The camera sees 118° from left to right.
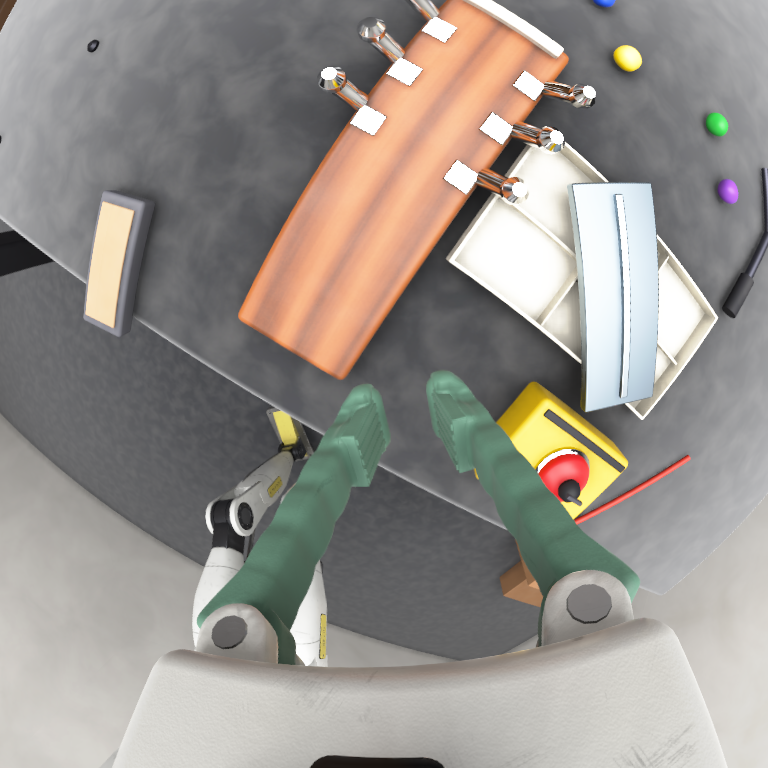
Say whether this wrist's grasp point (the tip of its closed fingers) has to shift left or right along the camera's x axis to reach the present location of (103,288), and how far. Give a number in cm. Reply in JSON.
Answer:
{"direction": "left", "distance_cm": 28.7}

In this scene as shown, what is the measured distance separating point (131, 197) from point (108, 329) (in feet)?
0.443

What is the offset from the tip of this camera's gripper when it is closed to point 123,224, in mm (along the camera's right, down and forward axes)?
(-249, -157, 83)

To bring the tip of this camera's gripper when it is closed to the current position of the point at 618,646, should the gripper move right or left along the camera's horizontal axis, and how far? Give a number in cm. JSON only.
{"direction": "right", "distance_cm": 2.4}

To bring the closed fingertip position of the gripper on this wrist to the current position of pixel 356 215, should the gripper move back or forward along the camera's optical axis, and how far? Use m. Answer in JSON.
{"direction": "forward", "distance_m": 0.084}

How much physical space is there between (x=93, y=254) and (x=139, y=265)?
0.054 metres

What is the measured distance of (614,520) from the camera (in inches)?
16.06

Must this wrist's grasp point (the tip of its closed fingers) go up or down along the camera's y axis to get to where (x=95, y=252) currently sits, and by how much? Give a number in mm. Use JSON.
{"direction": "up", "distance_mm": 139}

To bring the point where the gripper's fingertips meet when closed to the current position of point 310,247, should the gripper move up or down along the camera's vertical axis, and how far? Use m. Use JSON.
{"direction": "up", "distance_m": 0.118}

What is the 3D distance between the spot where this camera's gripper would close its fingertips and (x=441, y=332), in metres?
0.157

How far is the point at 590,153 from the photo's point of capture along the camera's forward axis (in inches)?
9.53

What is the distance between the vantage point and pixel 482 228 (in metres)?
0.276

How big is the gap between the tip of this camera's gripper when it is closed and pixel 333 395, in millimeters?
182

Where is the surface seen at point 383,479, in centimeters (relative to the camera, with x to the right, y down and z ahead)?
(-0.2, 35.7, 136.0)

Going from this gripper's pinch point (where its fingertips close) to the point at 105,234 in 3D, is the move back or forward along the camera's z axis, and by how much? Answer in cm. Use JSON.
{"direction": "forward", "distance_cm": 8.6}

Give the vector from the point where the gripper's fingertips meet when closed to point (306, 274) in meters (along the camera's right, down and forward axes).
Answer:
(-0.072, -0.098, 0.104)

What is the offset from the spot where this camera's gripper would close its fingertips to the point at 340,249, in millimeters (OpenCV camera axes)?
(-45, -115, 95)

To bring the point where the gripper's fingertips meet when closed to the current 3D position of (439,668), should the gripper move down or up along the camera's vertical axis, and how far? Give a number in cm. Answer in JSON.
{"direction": "down", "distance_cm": 3.3}

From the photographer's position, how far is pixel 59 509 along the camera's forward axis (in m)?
1.345

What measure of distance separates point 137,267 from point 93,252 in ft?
0.175
